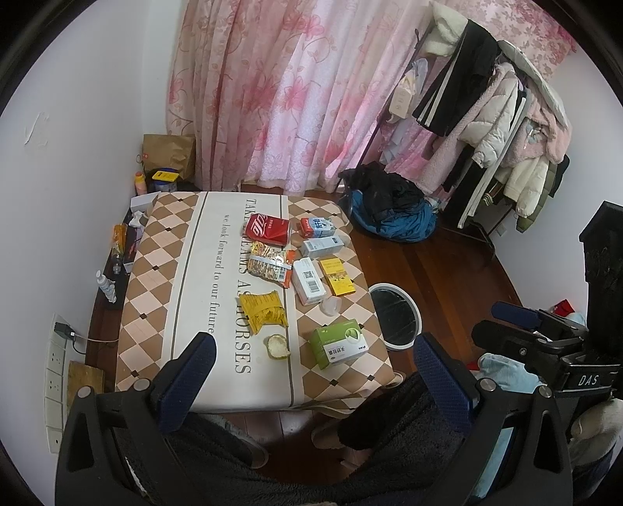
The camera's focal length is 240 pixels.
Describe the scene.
A table with a printed cloth holds several small boxes and snack packages in a room with a dark wood floor. Behind it hang pink curtains, and a rack on the right is loaded with coats and other clothes. Dark gripper jaws and a person's legs are visible at the bottom.
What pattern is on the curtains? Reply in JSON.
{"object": "curtains", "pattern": "floral"}
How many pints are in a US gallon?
There are 8 US pints in a US gallon.
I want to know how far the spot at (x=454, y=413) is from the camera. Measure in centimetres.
approximately 6.5 centimeters
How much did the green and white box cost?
Can't tell from the photo.
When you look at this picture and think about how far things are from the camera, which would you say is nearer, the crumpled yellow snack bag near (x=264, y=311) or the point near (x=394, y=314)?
the crumpled yellow snack bag
